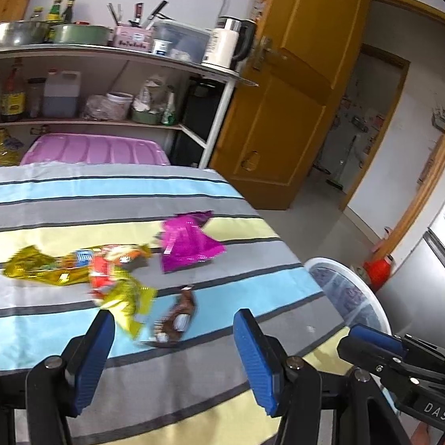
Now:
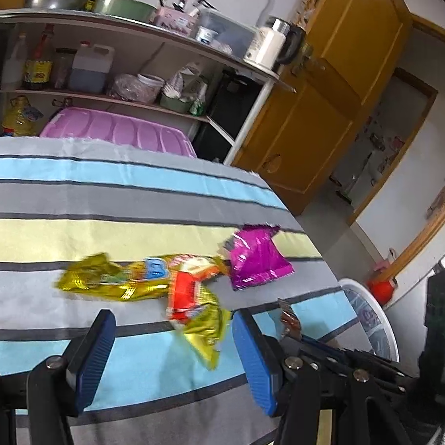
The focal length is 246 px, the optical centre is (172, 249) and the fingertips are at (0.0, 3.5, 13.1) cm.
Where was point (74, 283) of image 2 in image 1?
[17, 271]
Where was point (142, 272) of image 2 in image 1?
[72, 261]
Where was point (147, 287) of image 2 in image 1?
[78, 273]
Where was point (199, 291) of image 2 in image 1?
[112, 270]
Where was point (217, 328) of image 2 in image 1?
[132, 301]
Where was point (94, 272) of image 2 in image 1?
[32, 262]
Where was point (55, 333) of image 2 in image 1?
[7, 311]
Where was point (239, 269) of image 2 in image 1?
[168, 254]
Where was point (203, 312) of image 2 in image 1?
[116, 288]
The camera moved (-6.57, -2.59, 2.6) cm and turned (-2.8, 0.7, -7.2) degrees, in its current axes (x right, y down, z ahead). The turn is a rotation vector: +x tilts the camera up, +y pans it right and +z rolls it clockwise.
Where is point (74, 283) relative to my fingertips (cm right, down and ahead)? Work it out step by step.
In image 1: (17, 271)
Lens distortion: too large to triangulate
Depth ≈ 13.2 cm
Right of the camera ≈ -5.6 cm
Down from the camera ≈ 1.9 cm
From the fingertips = (right, down, depth) - fingertips = (-5.6, 1.9, 13.2) - (0.0, 3.5, 13.1) = (-5.6, -1.6, 0.1) cm
Between the fingers? no
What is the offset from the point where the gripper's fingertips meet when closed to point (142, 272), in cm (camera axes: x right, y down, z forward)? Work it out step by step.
In image 1: (72, 261)
Lens distortion: too large to triangulate
Depth ≈ 16.6 cm
Right of the camera = (x - centre x) · depth / focal length = (142 - 172) · 16.6 / 246 = -2.0 cm
Down from the camera = (y - centre y) · depth / focal length = (272 - 249) · 16.6 / 246 = 1.6 cm
From the fingertips = (right, down, depth) - fingertips = (-2.0, 1.6, 16.6) - (0.0, 3.5, 13.1) = (-2.0, -1.9, 3.5) cm
Between the fingers? no
